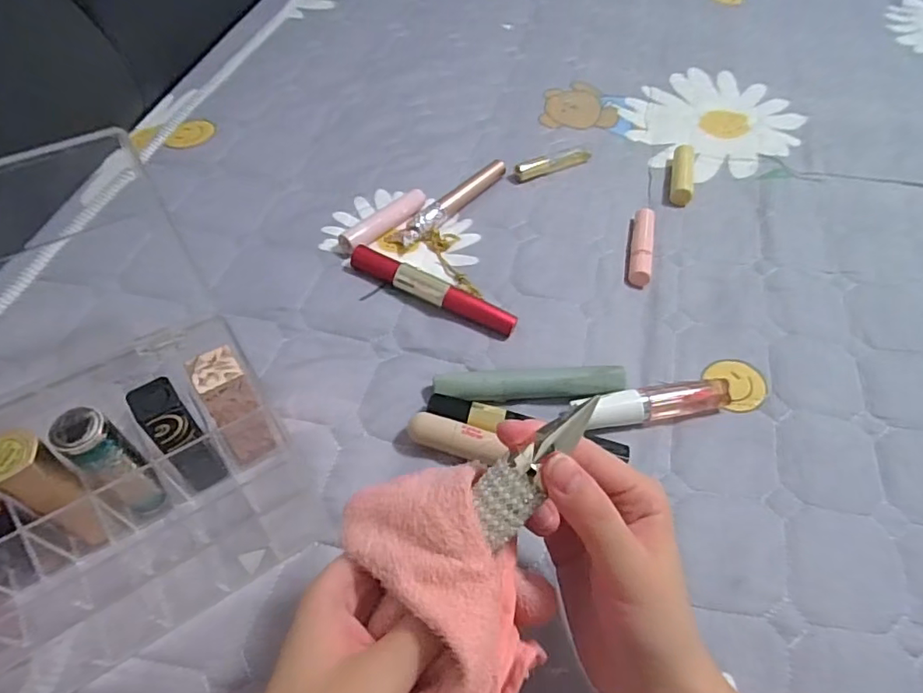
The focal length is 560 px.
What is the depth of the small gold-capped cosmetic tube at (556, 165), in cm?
50.7
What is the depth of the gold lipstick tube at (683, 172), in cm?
51.1
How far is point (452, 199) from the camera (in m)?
0.46
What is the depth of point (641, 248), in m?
0.45
